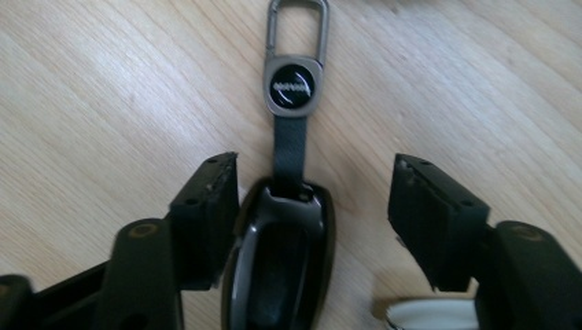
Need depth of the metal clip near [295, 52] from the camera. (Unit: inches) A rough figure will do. Looks like 4in.
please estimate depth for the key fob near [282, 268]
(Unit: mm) It's about 107mm away.
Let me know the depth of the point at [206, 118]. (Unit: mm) Depth: 116mm.
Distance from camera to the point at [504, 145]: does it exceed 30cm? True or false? false
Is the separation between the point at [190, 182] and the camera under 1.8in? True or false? false
